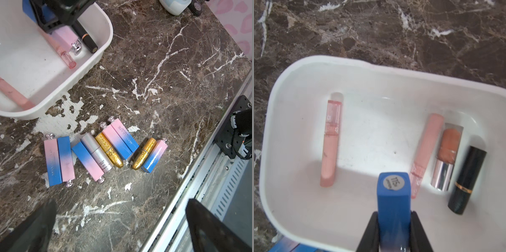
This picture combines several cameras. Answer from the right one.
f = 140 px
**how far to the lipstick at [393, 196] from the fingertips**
2.7 cm

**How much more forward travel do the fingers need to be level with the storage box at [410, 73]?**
6.3 cm

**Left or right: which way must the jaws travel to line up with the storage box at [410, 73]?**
Right

